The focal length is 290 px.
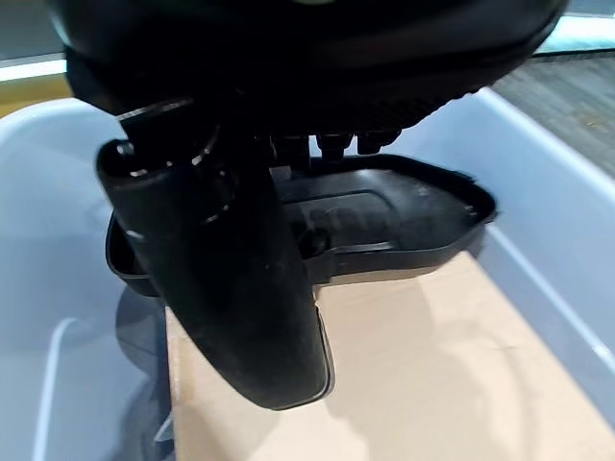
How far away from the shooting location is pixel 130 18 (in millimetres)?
43

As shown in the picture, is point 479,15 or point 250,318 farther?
point 250,318

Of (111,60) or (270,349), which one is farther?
(270,349)

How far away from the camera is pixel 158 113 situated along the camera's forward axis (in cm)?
5.3

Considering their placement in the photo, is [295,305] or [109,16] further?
[295,305]

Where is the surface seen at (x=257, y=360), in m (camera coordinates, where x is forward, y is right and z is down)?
(0.085, -0.015, 0.036)

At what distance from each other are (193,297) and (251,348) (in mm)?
23

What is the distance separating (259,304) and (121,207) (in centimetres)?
3.7

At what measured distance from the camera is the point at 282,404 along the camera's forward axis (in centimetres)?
9.7

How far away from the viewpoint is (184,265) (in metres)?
0.064

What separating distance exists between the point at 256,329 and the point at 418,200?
0.214m

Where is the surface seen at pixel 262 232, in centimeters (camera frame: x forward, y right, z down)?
(6.8, -1.1, -0.1)

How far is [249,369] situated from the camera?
0.087 meters

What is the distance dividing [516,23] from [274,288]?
0.069 m

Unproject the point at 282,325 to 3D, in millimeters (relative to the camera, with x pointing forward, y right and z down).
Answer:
(80, -7, 24)

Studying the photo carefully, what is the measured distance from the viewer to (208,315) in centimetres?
7.3

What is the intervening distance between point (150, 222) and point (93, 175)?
8.91 inches

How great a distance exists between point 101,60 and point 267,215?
0.132ft

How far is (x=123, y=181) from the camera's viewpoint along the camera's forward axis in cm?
5.6

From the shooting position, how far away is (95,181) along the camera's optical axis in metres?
0.234

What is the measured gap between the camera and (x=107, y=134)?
0.222 metres
